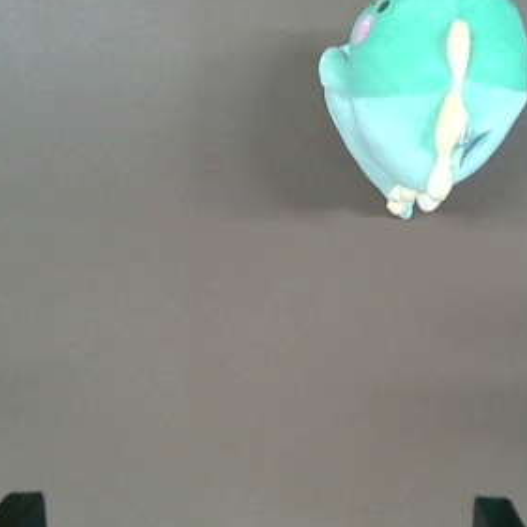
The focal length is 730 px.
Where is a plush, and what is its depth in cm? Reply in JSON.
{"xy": [428, 83], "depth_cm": 37.8}
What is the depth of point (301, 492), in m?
0.613
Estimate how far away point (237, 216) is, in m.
0.572
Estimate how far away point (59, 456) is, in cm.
60.6
